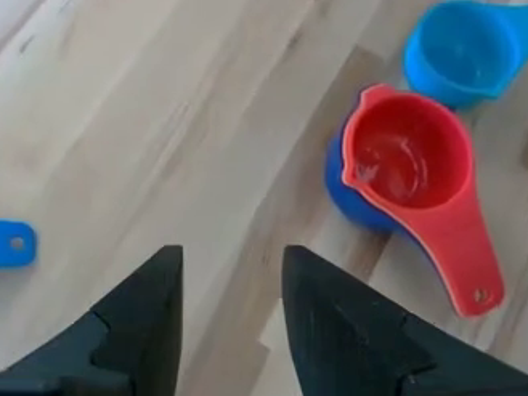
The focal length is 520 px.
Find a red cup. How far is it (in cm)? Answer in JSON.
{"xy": [408, 153], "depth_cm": 34.9}
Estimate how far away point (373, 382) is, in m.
0.066
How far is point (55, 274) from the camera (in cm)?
34.4
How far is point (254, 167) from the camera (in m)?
0.368
